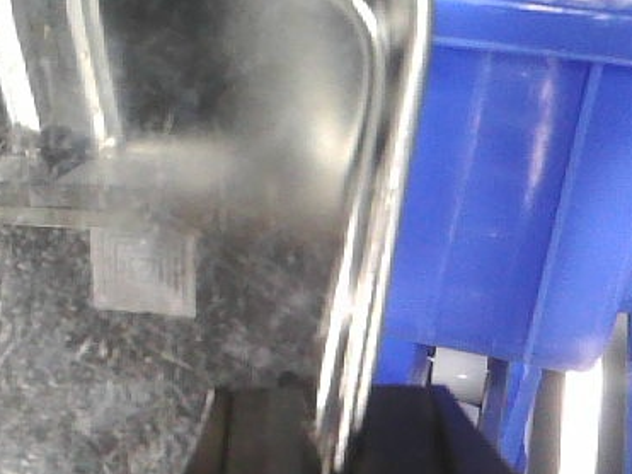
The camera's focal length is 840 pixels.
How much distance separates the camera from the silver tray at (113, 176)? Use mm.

187 millimeters

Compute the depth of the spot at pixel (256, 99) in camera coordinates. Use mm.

178 millimeters

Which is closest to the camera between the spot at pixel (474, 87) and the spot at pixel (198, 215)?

The spot at pixel (198, 215)

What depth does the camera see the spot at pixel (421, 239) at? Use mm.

303 millimeters

